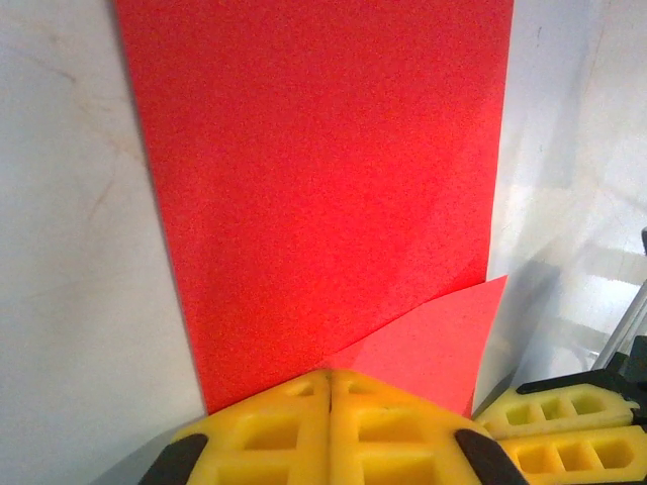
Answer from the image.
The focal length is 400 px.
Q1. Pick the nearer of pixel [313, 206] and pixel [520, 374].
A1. pixel [313, 206]

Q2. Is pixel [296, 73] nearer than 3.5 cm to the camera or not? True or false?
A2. false

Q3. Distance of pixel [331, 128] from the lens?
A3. approximately 8.2 cm

